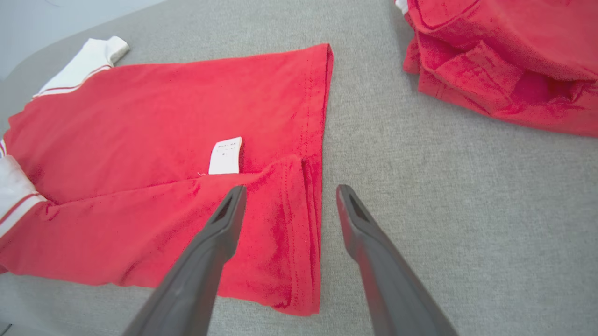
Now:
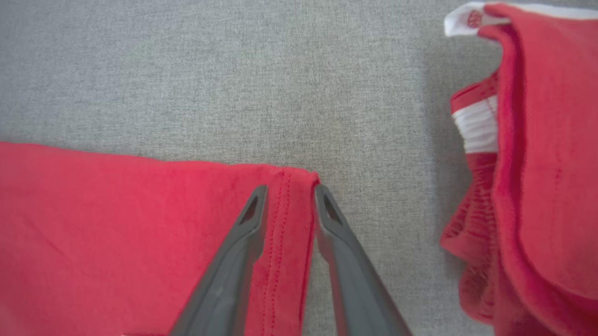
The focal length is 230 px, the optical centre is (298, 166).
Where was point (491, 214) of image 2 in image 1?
[416, 30]
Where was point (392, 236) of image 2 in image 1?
[376, 76]
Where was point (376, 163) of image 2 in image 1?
[364, 46]
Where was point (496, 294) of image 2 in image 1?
[420, 50]
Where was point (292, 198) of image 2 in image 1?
[317, 61]
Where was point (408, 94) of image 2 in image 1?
[379, 16]
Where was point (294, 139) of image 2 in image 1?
[318, 43]
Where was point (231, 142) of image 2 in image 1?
[284, 50]
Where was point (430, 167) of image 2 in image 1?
[395, 43]
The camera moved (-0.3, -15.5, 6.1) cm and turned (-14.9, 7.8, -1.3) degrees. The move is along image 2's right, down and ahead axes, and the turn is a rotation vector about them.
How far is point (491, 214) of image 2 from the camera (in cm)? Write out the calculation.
Match in image 1: (416, 30)
Lens distortion: small
With the camera's turn undone = (416, 30) rotated by (14.9, -7.8, 1.3) degrees = (403, -51)
Shift in y = -51 - 214 = -265 px
Pixels from centre = -51 - 166 = -217 px
Depth = (focal length * move down - pixels from centre * move ahead) / shift = (230 * (-15.5) - (-217) * 6.1) / (-265) = (-3565 - (-1323.7)) / (-265) = -2241.3 / (-265) = 8.5 cm
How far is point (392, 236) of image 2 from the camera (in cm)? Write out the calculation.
Match in image 1: (376, 76)
Lens distortion: small
With the camera's turn undone = (376, 76) rotated by (14.9, -7.8, 1.3) degrees = (354, 5)
Shift in y = 5 - 236 = -231 px
Pixels from centre = 5 - 166 = -161 px
Depth = (focal length * move down - pixels from centre * move ahead) / shift = (230 * (-15.5) - (-161) * 6.1) / (-231) = (-3565 - (-982.1)) / (-231) = -2582.9 / (-231) = 11.2 cm
